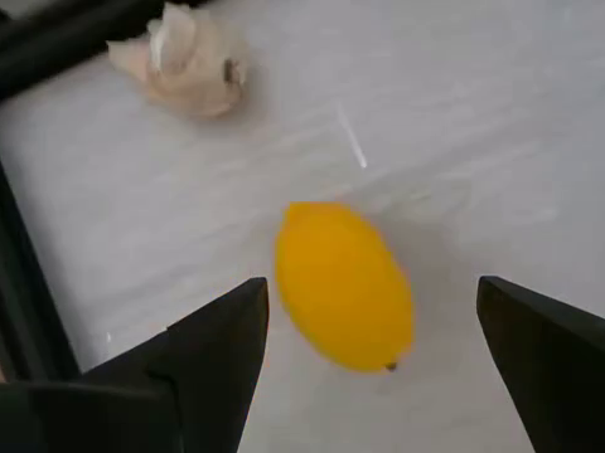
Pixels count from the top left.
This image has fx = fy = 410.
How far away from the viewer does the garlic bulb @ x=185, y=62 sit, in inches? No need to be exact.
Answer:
Roughly 6 inches.
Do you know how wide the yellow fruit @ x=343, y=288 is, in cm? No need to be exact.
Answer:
Close to 4 centimeters.
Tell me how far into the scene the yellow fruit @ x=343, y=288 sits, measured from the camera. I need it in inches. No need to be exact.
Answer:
Maybe 5 inches.
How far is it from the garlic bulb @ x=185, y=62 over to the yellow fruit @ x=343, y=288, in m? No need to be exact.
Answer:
I'd say 0.10 meters.
